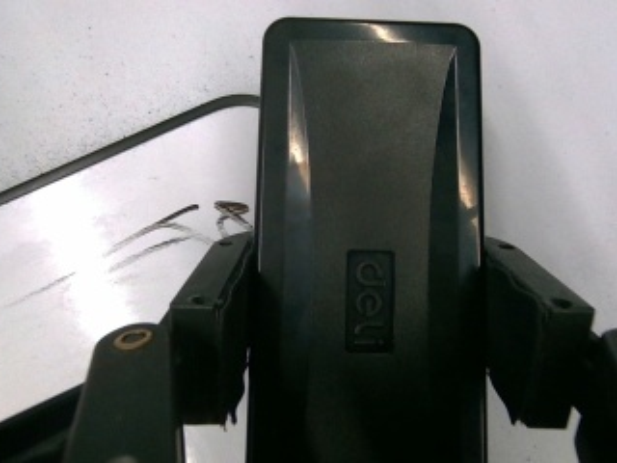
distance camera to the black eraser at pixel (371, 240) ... 0.08 m
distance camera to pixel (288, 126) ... 0.08 m
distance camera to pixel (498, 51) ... 0.13 m
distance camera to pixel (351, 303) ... 0.08 m
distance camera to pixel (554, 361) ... 0.06 m
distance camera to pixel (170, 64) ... 0.13 m
